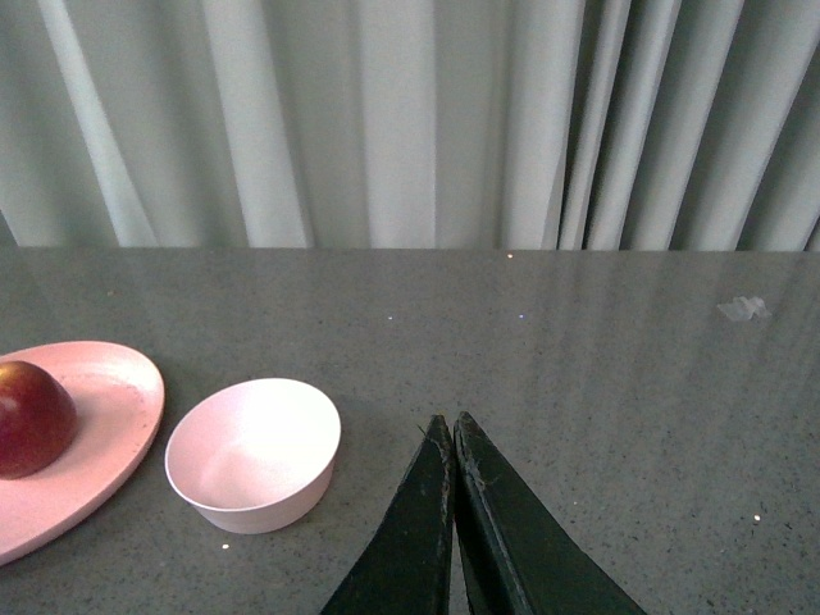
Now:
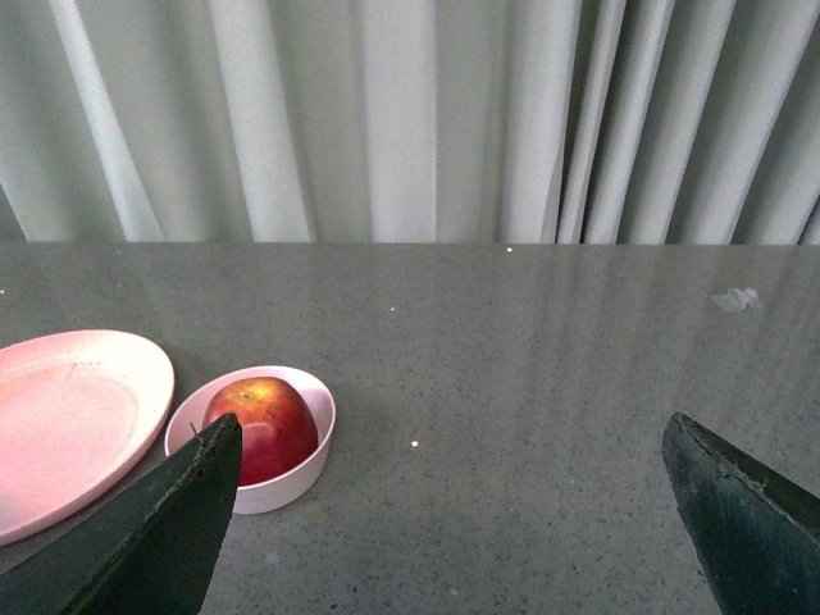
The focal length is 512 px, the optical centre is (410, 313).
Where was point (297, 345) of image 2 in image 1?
[292, 356]
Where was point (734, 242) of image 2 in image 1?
[740, 249]
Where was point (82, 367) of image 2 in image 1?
[70, 379]
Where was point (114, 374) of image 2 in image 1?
[103, 387]
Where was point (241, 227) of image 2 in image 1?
[236, 232]
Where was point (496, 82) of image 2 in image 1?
[497, 85]
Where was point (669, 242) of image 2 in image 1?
[673, 249]
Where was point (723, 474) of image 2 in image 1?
on the gripper
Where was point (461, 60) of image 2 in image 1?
[461, 63]
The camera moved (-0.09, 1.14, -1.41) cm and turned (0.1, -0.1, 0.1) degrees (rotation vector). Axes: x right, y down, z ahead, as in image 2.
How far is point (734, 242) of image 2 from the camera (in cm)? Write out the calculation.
Same point in image 1: (740, 249)
Lens distortion: small
With the camera's turn undone = (740, 249) rotated by (-0.1, 0.1, -0.1) degrees = (741, 249)
Shift in x = 741 - 734 = 7 px, too small to triangulate
Depth ≈ 71.7 cm
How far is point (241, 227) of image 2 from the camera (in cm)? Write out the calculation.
Same point in image 1: (236, 232)
Lens distortion: small
With the camera's turn undone = (236, 232) rotated by (-0.1, 0.1, -0.1) degrees = (237, 233)
Shift in y = 233 - 227 = 6 px, too small to triangulate
Depth ≈ 75.1 cm
